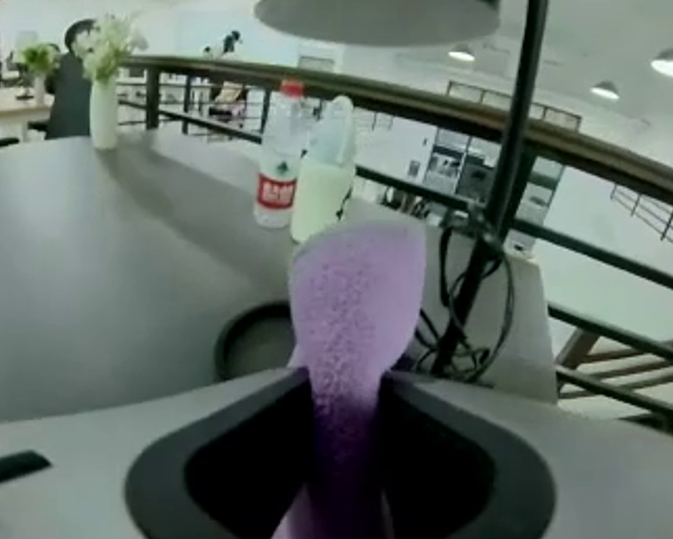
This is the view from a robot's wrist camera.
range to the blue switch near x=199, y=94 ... no blue switch in this image
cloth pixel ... x=356, y=289
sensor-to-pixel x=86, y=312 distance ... 29 cm
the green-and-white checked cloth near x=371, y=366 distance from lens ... can't see any green-and-white checked cloth
